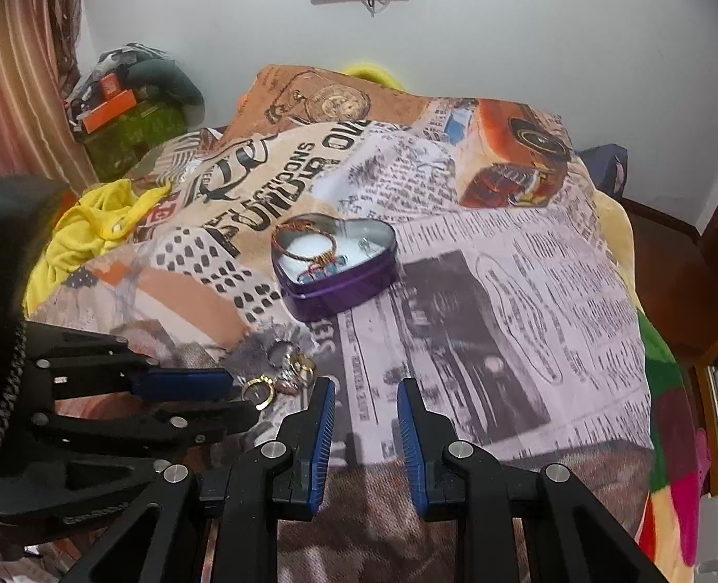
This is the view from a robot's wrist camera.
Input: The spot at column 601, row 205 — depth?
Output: 15.0 in
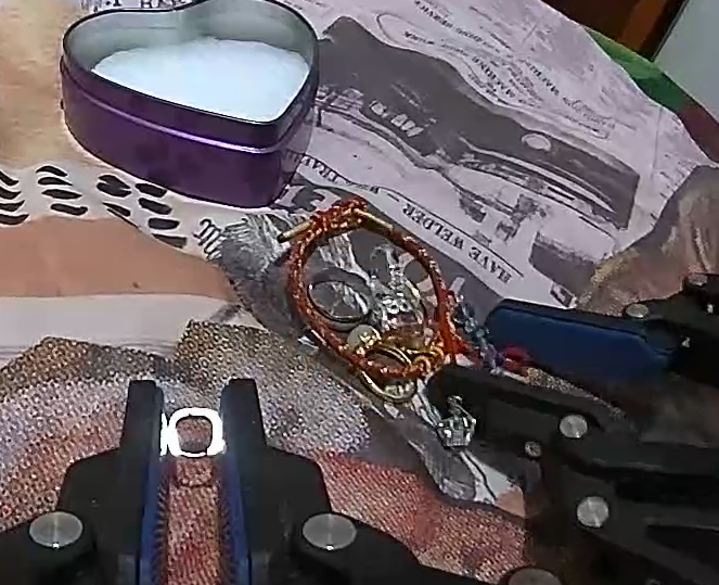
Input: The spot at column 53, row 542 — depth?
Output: 2.9 in
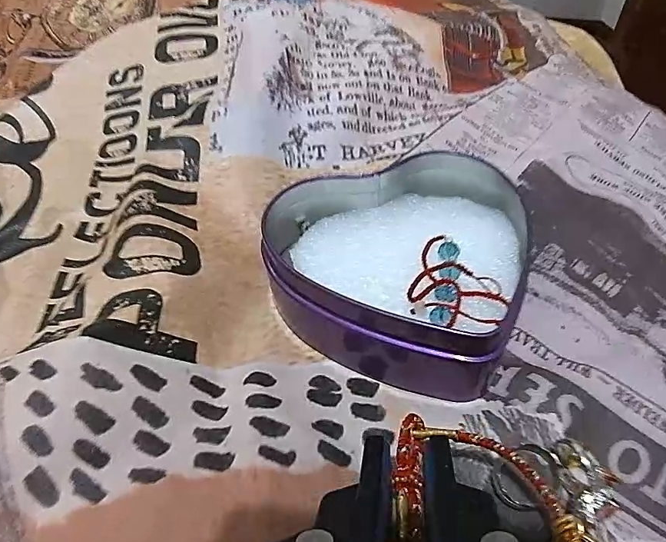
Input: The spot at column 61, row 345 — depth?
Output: 5.0 in
